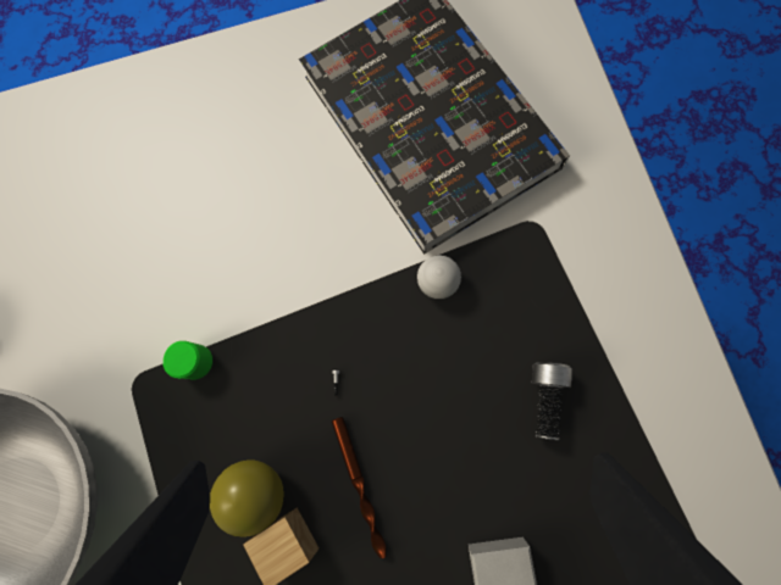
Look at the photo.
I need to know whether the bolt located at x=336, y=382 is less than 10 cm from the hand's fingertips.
No
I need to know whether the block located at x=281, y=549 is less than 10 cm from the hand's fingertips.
No
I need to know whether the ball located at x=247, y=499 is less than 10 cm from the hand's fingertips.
No
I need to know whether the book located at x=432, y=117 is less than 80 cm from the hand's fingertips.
Yes
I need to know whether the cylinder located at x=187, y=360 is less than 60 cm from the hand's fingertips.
Yes
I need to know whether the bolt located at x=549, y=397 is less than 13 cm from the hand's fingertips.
No
